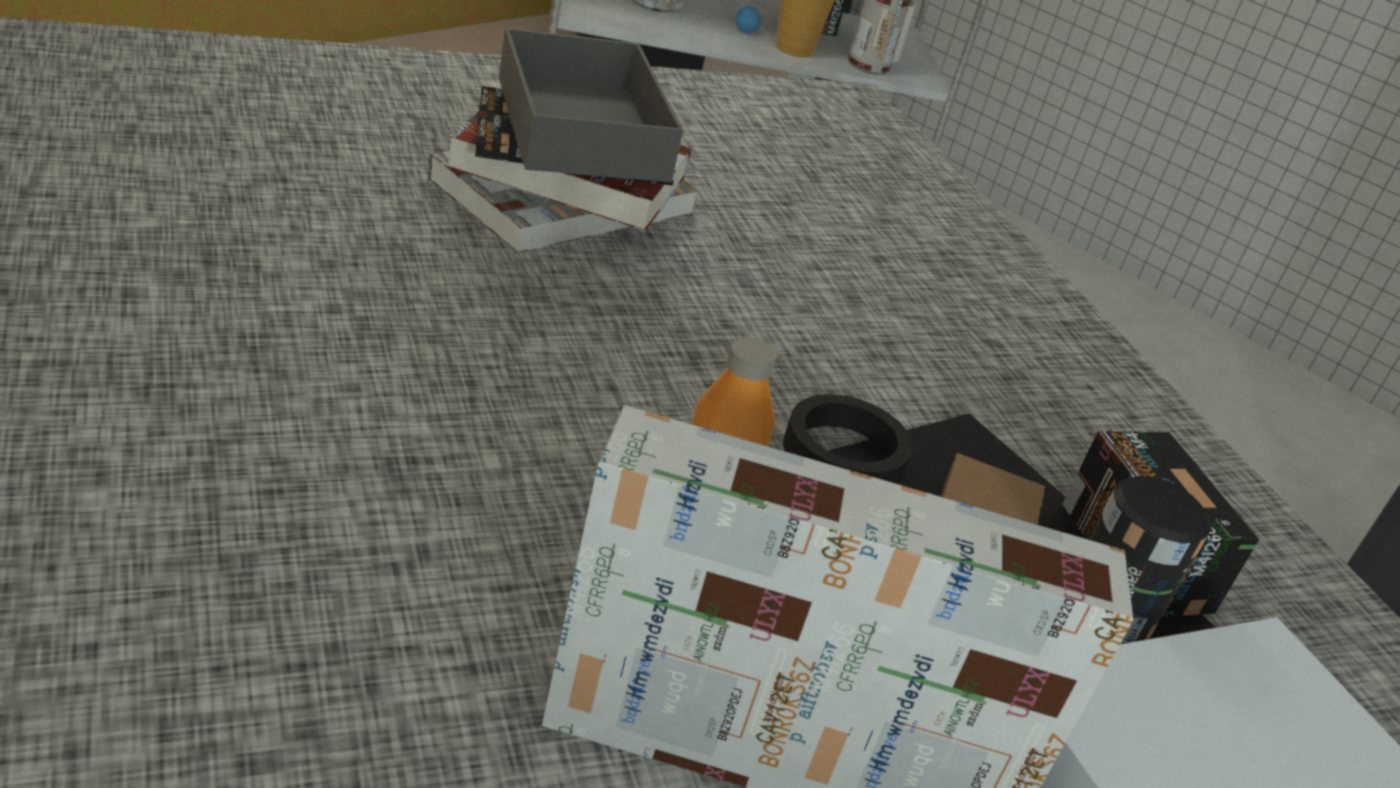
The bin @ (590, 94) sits 134.7 centimetres from the camera.
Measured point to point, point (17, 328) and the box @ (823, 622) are 65.4 centimetres apart.
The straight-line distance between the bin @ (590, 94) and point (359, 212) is 27.9 centimetres.
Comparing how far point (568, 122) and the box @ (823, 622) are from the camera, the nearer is the box @ (823, 622).
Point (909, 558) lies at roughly 65.6 centimetres from the camera.
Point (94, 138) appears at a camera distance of 121.9 centimetres.
